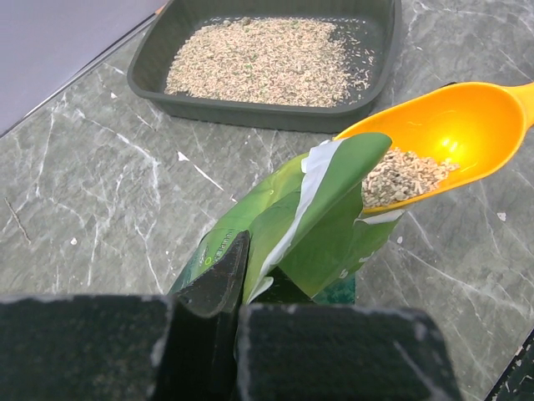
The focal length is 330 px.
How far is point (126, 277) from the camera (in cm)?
38.5
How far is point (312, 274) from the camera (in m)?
0.16
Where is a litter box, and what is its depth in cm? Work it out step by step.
Position in the image: (371, 22)
Opposite edges: (130, 66), (392, 66)
Size in pixels = 392 − 130 = 262 px
Real size ≈ 35.0 cm
Distance = focal length × real size / size in pixels = 330 × 35.0 / 262 = 44.1 cm
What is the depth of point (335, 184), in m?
0.12
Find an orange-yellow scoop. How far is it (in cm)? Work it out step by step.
Position in the image: (473, 124)
Opposite edges: (427, 94), (463, 184)
Size in pixels = √((463 − 427)² + (184 − 94)²) = 97 px
Real size ≈ 5.9 cm
Distance = focal length × real size / size in pixels = 330 × 5.9 / 97 = 20.1 cm
